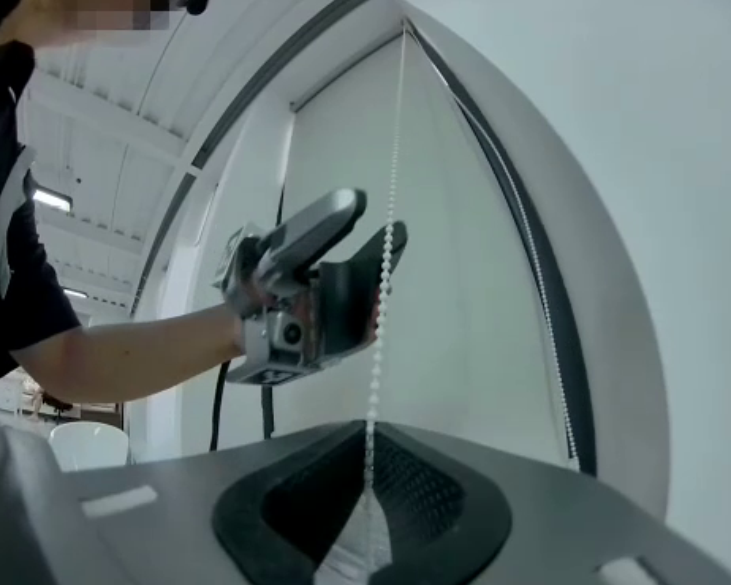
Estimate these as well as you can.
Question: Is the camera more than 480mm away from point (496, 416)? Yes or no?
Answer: No.

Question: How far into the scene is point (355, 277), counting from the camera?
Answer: 221mm.

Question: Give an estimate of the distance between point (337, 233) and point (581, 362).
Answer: 353mm.

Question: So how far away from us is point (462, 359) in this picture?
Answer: 370mm.

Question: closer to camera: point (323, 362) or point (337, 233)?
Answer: Point (337, 233).

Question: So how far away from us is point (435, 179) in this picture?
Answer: 494mm.

